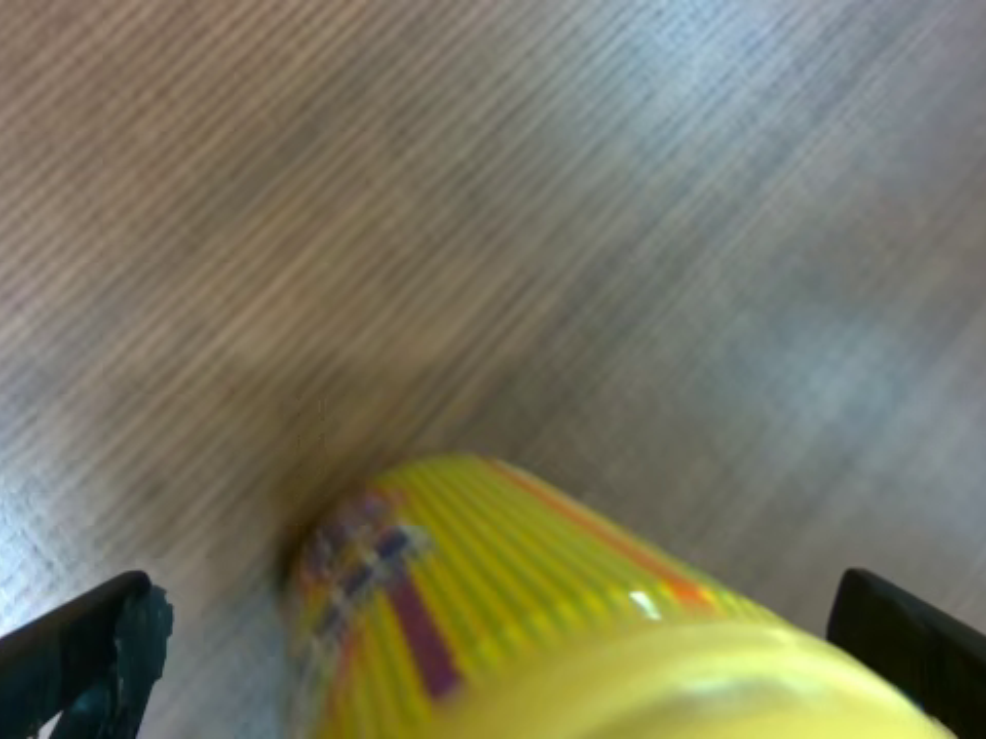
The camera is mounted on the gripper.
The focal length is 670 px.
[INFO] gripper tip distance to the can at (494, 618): 3.9 cm
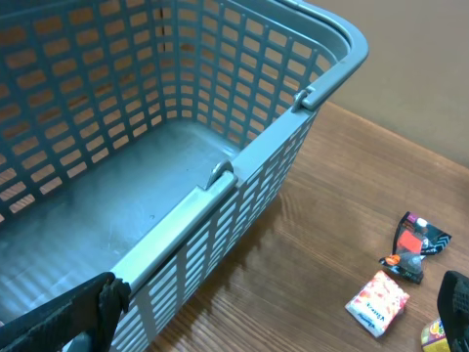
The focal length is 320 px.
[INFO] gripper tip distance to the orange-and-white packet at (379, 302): 36.4 cm
